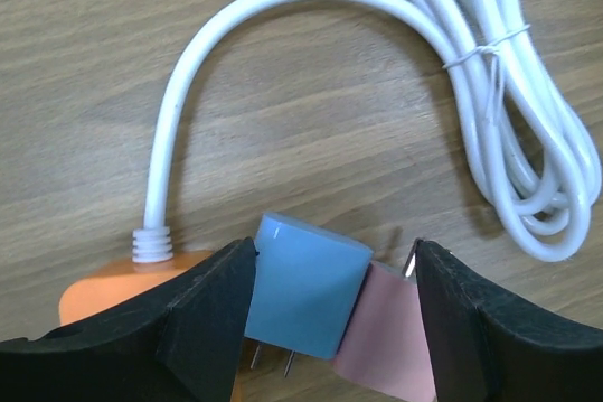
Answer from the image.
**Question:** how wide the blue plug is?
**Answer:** 36 millimeters

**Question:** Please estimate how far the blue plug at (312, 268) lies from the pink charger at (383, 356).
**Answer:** 42 millimeters

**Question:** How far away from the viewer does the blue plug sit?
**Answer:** 152 millimeters

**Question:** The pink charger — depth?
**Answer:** 158 millimeters

